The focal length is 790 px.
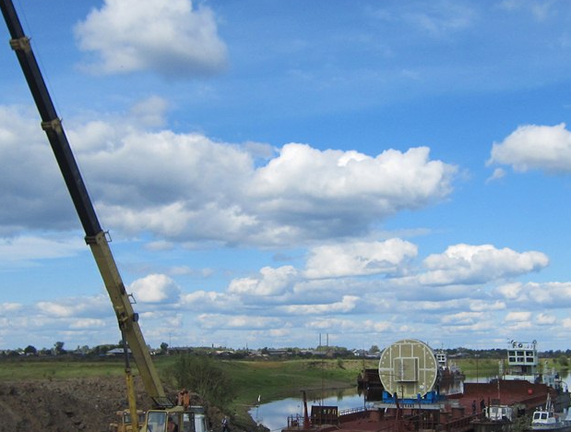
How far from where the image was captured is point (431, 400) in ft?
181

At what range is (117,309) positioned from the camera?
27.6m

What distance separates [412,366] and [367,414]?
206 inches

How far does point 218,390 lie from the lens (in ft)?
196

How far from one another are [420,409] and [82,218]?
34091mm

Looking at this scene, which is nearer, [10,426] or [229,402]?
[10,426]

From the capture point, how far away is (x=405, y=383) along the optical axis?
181 feet

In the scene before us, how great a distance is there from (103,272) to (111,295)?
33.4 inches

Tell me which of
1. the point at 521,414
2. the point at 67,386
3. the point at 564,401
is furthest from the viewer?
the point at 564,401

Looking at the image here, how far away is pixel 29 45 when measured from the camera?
84.4 feet

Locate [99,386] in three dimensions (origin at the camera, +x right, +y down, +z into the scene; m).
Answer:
(-12.47, 11.41, 52.39)

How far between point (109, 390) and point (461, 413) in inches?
999

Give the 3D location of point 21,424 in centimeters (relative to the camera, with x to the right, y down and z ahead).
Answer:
(-1291, 1019, 3820)

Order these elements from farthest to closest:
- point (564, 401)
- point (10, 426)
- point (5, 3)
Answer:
1. point (564, 401)
2. point (10, 426)
3. point (5, 3)

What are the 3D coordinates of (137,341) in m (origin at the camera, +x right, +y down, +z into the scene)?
(-5.23, 4.44, 27.80)

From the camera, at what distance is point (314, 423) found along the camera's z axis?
2059 inches

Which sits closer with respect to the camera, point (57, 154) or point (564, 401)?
point (57, 154)

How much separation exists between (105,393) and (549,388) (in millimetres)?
45869

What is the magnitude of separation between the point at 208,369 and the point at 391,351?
14.7m

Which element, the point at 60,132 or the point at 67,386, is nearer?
the point at 60,132

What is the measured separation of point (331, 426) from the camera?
2002 inches

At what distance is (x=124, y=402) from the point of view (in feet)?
155

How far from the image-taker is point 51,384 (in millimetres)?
50278
